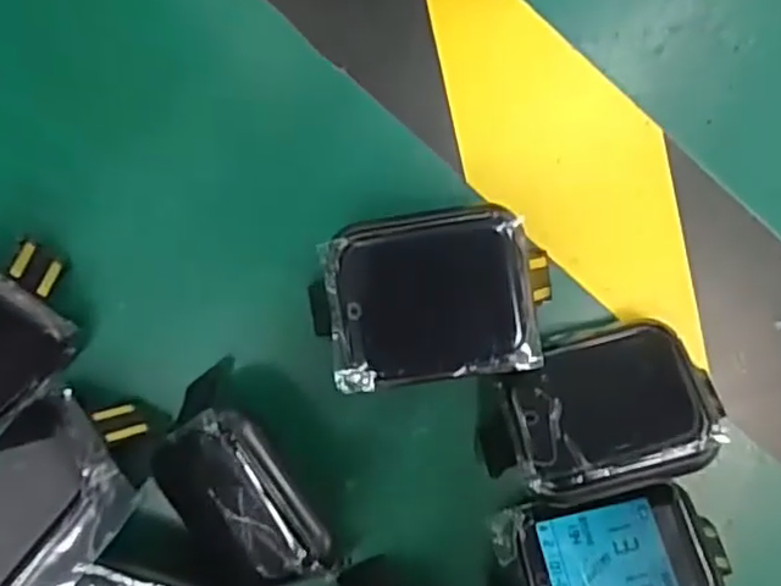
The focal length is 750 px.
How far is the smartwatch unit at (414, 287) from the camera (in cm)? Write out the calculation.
Edges: (310, 312), (550, 278)
True size ≈ 5.4 cm
Size in the image = √((550 − 310)² + (312 − 278)²) = 242 px
Depth = focal length × true size / size in the image = 750 × 5.4 / 242 = 16.7 cm
